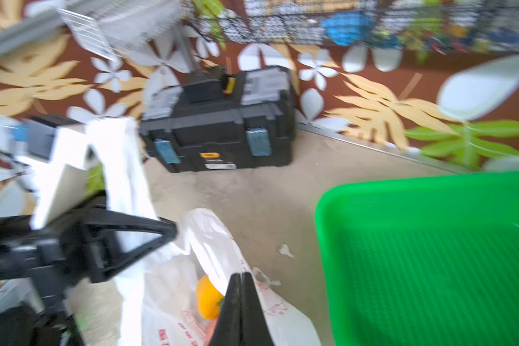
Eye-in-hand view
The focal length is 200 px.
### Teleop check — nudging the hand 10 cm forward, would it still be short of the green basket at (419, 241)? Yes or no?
yes

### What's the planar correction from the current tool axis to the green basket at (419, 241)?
right 32.5 cm / down 17.5 cm

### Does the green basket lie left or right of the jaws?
right

